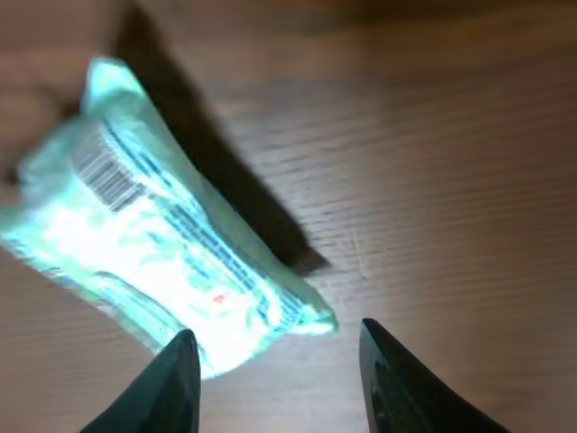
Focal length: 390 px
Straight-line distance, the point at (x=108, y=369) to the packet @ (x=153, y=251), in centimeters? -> That's roughly 11.5cm.
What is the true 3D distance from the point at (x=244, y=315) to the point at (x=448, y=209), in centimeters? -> roughly 9.2cm
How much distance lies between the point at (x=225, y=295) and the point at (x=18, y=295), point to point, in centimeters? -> About 11.3cm.
